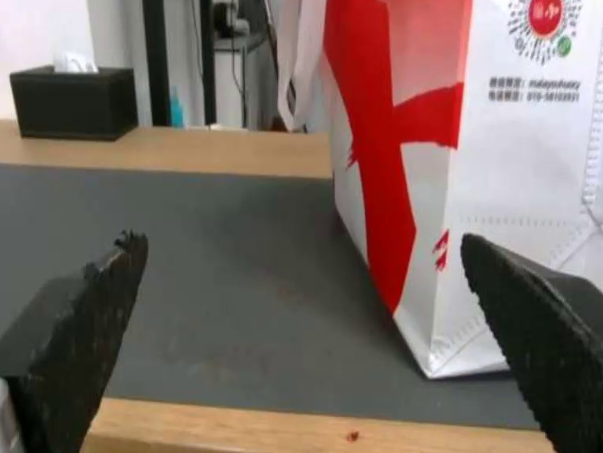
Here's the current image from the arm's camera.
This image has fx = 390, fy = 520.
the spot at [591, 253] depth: 0.276 metres
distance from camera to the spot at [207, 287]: 0.391 metres
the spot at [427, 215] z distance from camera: 0.275 metres
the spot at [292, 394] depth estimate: 0.293 metres
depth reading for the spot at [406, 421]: 0.280 metres
